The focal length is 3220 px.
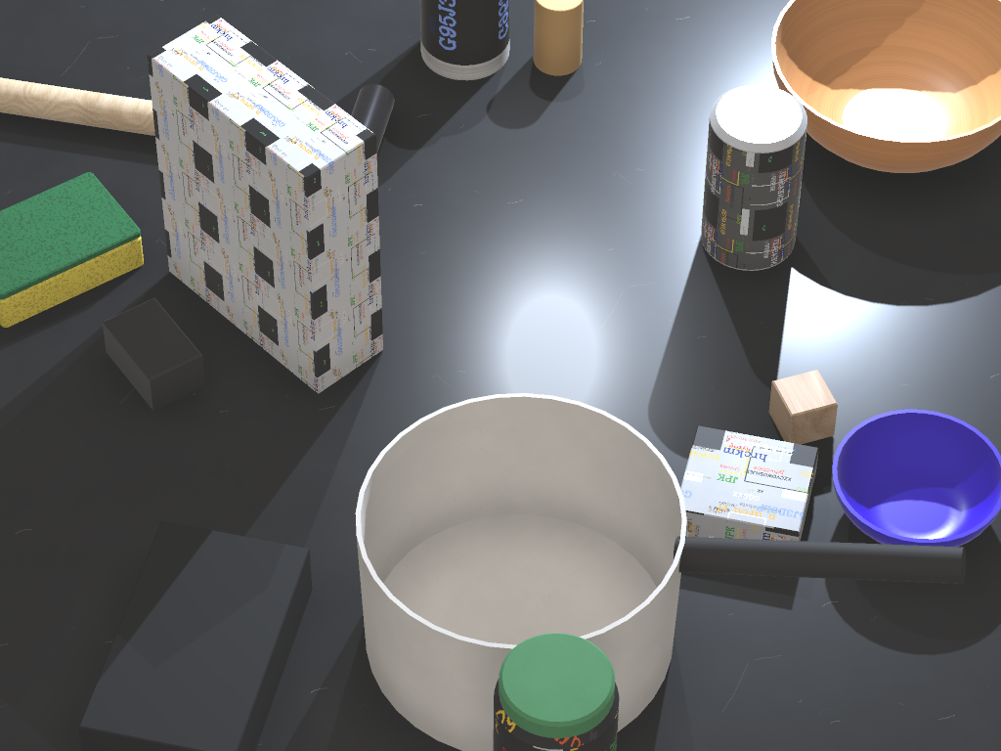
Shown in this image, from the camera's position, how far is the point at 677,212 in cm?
228.1

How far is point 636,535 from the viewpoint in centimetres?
205.0

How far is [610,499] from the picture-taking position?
205.0cm

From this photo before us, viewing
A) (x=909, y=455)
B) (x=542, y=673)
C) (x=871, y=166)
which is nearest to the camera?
(x=542, y=673)

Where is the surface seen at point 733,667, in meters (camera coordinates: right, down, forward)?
(0.146, 0.182, 2.013)

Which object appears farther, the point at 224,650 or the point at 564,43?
the point at 564,43

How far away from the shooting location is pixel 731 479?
81.97 inches

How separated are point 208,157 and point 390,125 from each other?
26.6 cm

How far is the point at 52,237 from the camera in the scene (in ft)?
7.26

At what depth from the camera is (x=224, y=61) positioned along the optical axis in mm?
2086

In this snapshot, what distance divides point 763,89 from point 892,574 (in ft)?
1.41

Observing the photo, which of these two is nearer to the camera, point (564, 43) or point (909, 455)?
point (909, 455)

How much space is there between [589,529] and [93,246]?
0.41 metres

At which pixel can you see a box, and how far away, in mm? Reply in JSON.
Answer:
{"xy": [269, 201], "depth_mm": 2069}

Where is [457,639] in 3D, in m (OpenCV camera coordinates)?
(-0.025, 0.154, 1.883)

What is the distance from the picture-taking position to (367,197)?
2.07 meters

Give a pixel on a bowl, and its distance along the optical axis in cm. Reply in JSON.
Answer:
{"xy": [918, 478], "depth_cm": 211.2}

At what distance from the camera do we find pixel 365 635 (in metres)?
2.01

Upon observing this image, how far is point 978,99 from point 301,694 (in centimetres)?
70.4
